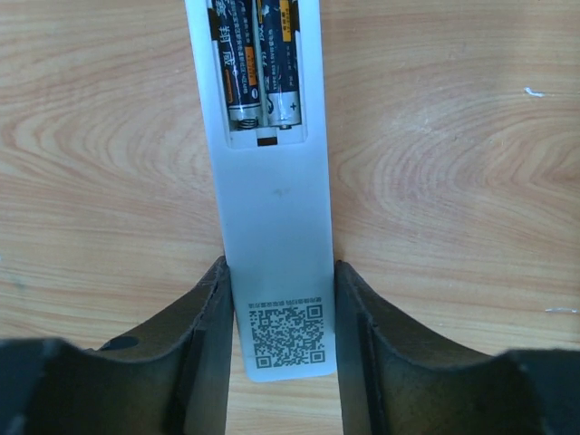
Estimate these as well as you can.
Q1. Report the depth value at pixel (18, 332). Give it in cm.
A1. 16.6 cm

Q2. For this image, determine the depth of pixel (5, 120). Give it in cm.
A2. 13.6 cm

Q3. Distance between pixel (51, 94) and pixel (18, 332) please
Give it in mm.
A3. 103 mm

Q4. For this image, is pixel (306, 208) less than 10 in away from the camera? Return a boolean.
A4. True

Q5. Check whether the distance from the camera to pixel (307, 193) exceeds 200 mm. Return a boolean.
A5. False

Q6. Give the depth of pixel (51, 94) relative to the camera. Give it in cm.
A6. 13.2 cm

